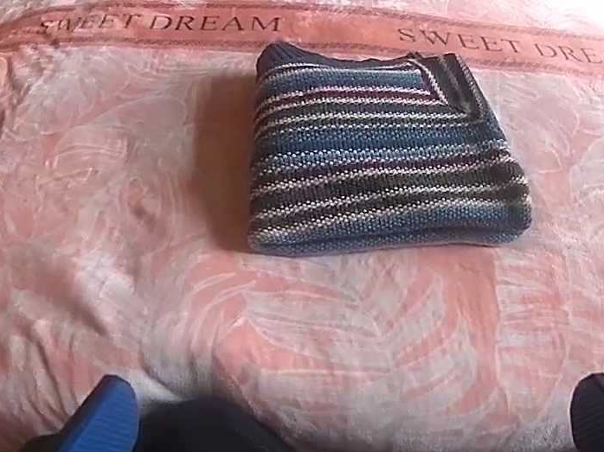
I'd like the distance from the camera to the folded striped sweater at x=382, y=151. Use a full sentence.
In camera coordinates, the folded striped sweater at x=382, y=151 has a depth of 51.5 cm.
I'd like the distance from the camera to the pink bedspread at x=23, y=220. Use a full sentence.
In camera coordinates, the pink bedspread at x=23, y=220 has a depth of 50.2 cm.
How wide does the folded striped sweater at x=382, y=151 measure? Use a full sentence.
The estimated width of the folded striped sweater at x=382, y=151 is 25.9 cm.
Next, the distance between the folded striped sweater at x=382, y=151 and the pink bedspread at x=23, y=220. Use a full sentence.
The 3D distance between the folded striped sweater at x=382, y=151 and the pink bedspread at x=23, y=220 comes to 39.4 cm.
